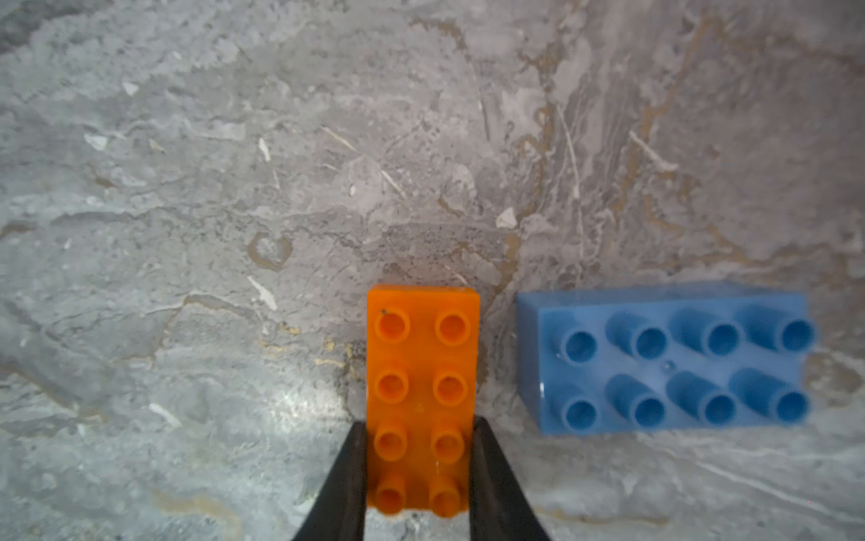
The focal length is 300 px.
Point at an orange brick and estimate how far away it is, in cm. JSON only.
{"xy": [421, 322], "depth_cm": 8.2}
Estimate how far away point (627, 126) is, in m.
0.087
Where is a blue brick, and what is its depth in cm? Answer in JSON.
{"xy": [683, 355], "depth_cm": 7.4}
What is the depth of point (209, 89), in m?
0.092
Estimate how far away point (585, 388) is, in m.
0.077
